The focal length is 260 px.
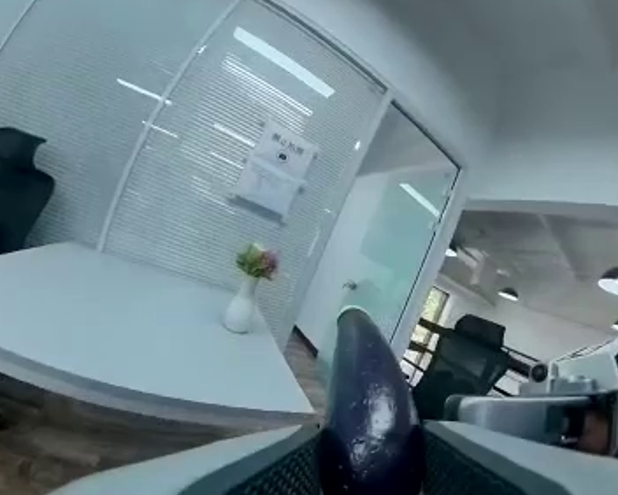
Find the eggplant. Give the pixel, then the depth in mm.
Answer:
[367, 420], 86 mm

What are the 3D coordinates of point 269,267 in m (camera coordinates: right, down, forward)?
(-0.134, 0.066, 0.912)

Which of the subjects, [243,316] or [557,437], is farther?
[243,316]

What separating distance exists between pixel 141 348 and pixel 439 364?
1655mm

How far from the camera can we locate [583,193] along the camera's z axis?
123.1cm

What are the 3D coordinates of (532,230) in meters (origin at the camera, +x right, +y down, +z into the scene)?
(3.689, -0.436, 3.486)

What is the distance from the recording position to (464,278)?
4.579 m

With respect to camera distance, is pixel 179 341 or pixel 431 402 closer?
pixel 179 341

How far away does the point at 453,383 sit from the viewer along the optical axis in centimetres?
134.1

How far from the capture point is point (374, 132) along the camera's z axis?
173.7 centimetres

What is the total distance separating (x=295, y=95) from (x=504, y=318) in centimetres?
565.2

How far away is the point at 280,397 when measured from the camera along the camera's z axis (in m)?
0.576

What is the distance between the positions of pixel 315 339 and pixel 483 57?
11.345 ft

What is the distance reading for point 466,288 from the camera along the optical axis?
461.4 cm

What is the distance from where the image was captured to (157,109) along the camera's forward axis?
50.86 inches

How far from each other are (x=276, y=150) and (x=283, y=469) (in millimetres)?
1590

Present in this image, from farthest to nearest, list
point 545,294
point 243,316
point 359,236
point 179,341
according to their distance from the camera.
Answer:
point 545,294 > point 359,236 > point 243,316 > point 179,341

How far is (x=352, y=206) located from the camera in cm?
283.6
